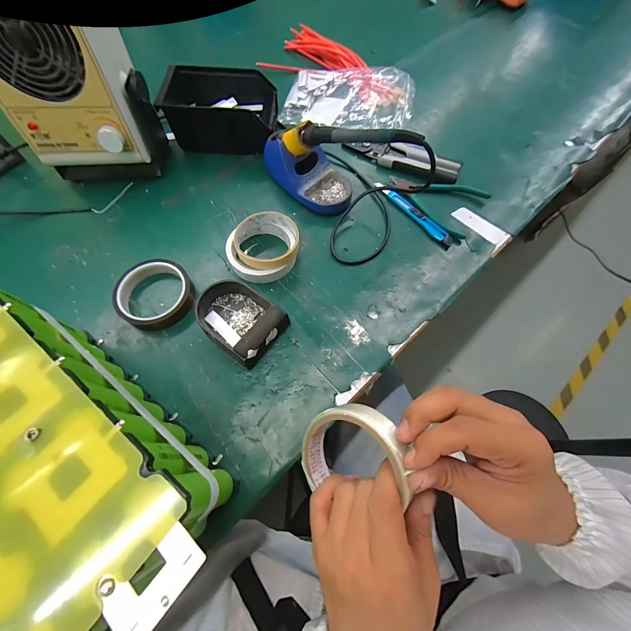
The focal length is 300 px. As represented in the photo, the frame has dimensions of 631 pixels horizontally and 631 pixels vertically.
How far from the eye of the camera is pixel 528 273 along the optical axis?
125.1cm

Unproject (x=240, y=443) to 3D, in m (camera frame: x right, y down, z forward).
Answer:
(-0.080, 0.136, 0.318)

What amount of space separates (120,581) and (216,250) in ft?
1.164

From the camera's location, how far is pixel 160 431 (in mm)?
251

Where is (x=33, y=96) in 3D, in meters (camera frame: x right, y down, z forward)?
(-0.340, -0.264, 0.360)

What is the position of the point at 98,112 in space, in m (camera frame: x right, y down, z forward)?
(-0.272, -0.255, 0.373)

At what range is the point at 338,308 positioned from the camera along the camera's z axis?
1.267ft

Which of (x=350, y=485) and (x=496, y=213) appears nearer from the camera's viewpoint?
(x=350, y=485)

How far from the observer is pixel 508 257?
128.4 centimetres

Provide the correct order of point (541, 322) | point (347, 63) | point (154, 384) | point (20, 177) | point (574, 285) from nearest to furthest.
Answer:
point (154, 384) < point (20, 177) < point (347, 63) < point (574, 285) < point (541, 322)

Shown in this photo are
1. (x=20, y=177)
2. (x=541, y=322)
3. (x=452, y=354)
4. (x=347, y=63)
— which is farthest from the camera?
(x=452, y=354)

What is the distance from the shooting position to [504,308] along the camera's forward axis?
4.504 ft

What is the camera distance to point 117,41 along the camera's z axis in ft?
1.214

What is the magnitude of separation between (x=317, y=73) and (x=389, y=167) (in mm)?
258

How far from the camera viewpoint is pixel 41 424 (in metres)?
0.191

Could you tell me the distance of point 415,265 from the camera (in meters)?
0.415

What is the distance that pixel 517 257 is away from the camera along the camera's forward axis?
1.254 metres

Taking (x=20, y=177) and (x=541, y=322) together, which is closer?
(x=20, y=177)

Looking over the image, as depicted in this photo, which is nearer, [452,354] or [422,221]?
[422,221]

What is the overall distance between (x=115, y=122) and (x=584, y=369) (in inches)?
58.14

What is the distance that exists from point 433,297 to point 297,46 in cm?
59.8

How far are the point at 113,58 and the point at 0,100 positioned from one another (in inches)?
5.58

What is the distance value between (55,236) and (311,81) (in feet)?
1.657
